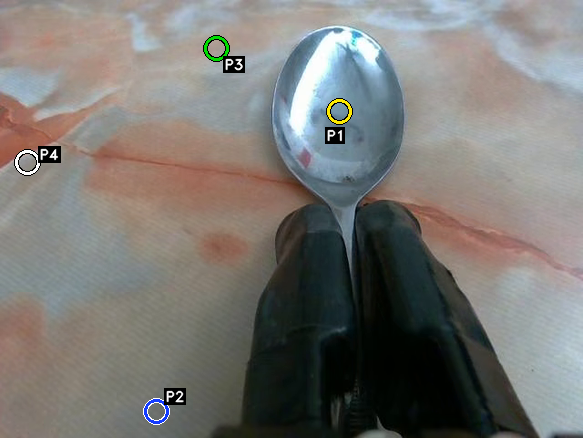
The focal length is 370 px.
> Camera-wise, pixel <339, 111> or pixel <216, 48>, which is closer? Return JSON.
{"estimate": "pixel <339, 111>"}
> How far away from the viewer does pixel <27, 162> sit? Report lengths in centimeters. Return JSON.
{"estimate_cm": 12.2}
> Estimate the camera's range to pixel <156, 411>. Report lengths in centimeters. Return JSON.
{"estimate_cm": 8.2}
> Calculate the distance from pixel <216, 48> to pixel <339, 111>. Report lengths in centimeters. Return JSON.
{"estimate_cm": 6.1}
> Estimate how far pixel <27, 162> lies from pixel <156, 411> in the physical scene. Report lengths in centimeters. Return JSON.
{"estimate_cm": 9.3}
